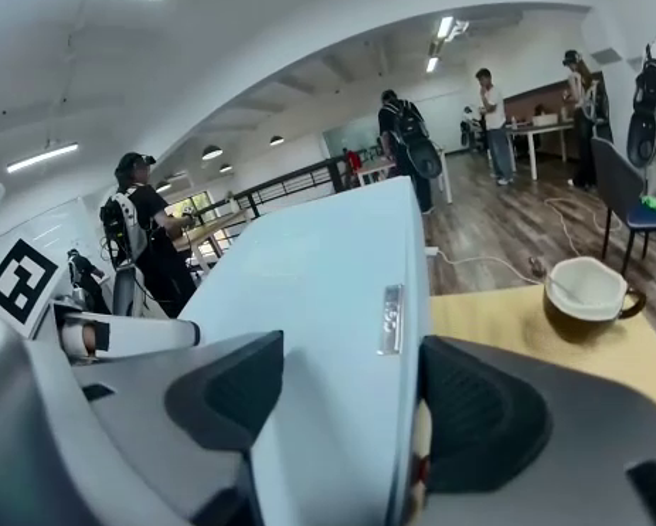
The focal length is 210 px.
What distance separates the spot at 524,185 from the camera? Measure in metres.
2.203 metres.

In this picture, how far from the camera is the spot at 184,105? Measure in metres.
2.353 metres.

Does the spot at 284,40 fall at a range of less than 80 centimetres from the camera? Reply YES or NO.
NO.

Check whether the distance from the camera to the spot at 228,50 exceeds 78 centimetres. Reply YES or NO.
YES.

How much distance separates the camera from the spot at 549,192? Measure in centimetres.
177.1 centimetres.

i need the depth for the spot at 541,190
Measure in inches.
73.8 inches.

